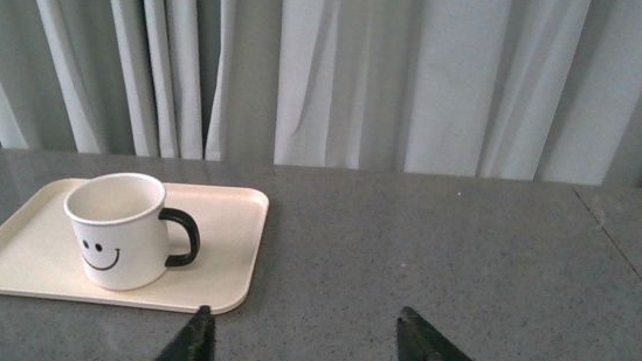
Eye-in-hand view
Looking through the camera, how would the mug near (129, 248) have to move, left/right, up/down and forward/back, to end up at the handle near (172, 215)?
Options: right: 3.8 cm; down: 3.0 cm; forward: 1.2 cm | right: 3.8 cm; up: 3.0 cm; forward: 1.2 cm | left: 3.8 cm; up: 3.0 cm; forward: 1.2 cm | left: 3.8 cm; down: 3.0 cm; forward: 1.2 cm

right: 3.8 cm; up: 3.0 cm; forward: 1.2 cm

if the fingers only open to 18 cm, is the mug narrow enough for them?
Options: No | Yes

Yes

